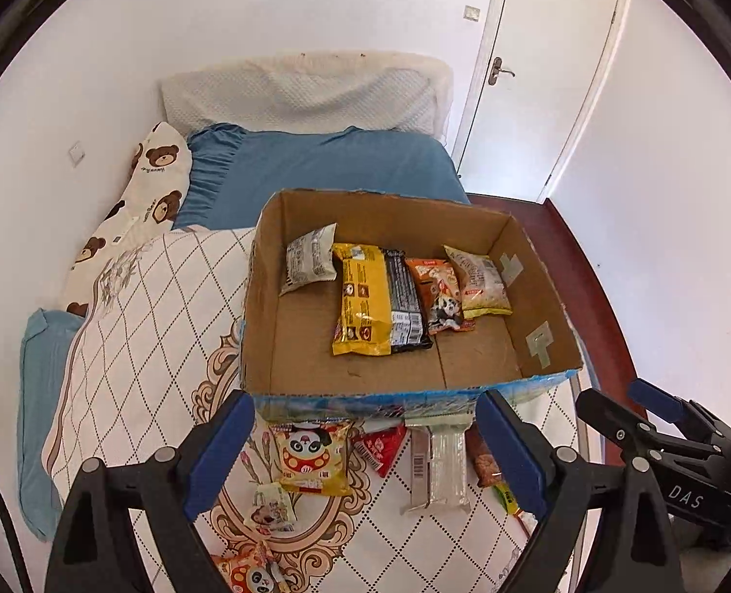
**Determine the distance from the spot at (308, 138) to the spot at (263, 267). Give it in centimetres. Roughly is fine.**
124 centimetres

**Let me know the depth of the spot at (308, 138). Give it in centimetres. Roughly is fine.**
128 centimetres

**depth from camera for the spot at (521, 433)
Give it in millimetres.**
78 millimetres

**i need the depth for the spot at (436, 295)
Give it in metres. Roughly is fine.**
0.36 metres

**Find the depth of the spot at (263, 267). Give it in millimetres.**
301 millimetres

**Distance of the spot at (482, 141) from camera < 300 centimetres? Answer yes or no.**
Yes

